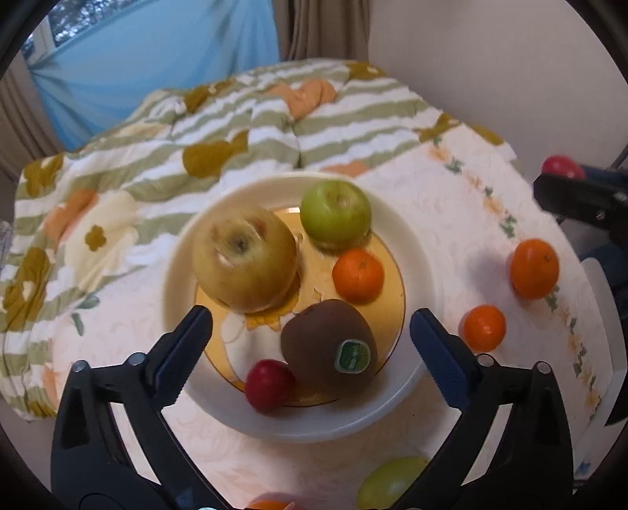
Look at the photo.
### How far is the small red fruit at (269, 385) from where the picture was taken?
Approximately 12 centimeters.

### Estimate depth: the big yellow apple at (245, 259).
Roughly 13 centimeters from the viewpoint.

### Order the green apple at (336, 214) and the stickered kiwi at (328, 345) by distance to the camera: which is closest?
The stickered kiwi is closer.

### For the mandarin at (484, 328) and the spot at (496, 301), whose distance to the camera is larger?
the spot at (496, 301)

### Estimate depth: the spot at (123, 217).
I'd say 45 centimeters.

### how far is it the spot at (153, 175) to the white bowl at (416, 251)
Close to 60 centimeters.

